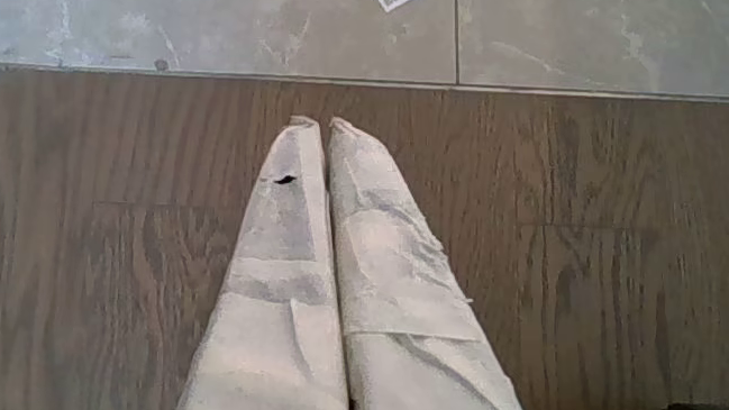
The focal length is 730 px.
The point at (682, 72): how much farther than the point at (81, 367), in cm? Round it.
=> 15
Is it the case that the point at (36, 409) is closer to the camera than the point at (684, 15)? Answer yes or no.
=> Yes.
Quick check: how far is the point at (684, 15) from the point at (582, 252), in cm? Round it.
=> 28
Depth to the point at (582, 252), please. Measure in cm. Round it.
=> 72
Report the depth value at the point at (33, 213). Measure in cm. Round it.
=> 65
